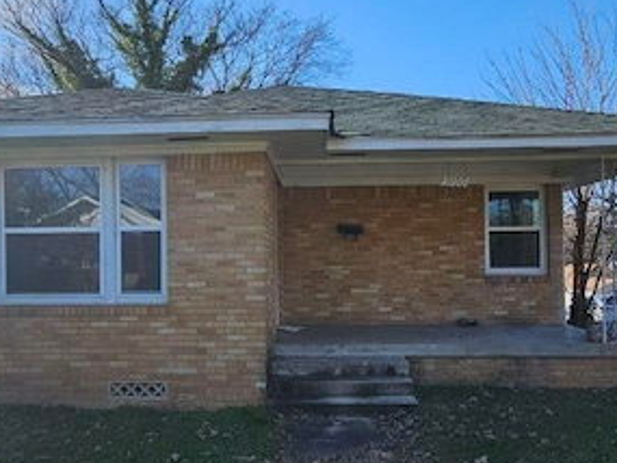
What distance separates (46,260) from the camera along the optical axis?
6.71 metres

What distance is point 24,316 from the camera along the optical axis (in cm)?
654

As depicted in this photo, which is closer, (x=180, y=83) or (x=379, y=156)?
(x=379, y=156)

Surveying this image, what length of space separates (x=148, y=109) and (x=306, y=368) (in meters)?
3.05

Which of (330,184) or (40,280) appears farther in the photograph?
(330,184)

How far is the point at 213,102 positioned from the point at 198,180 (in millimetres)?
859

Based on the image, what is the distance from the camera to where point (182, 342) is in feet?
21.1

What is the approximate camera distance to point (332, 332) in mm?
8691

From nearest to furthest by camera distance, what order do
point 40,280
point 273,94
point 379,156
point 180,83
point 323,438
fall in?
1. point 323,438
2. point 40,280
3. point 379,156
4. point 273,94
5. point 180,83

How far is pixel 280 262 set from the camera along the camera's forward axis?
9.61 metres

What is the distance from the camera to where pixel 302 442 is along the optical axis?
554cm

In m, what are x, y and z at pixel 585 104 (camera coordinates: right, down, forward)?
(7.28, -3.32, 17.96)

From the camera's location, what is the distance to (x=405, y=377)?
6854mm

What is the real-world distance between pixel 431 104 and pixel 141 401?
5.81 metres

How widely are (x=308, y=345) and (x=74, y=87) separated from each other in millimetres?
21236

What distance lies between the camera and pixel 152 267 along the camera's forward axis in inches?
260

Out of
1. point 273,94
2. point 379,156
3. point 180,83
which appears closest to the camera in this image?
point 379,156

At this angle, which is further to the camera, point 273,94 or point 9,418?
point 273,94

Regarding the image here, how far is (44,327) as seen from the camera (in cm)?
652

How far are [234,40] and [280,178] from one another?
20.1 metres

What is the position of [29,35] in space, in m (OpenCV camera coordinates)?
(-11.12, -7.77, 26.34)

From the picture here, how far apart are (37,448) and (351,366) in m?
3.15

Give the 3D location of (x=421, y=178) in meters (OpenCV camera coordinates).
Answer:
(1.60, -0.75, 9.59)
